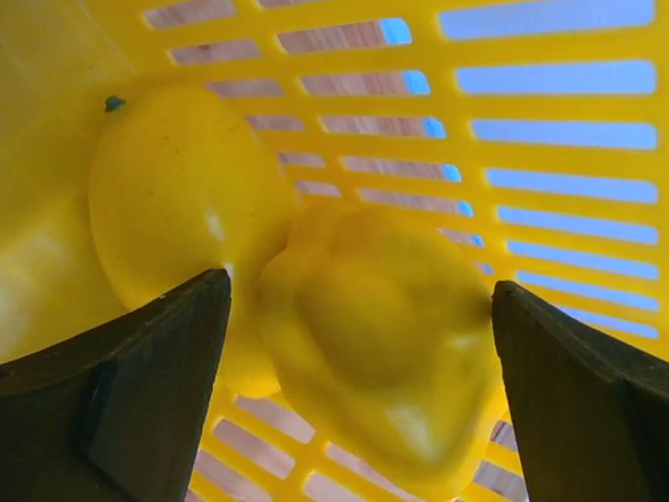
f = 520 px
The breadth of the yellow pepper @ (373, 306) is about 8.0 centimetres.
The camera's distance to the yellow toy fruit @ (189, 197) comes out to 14.7 centimetres.
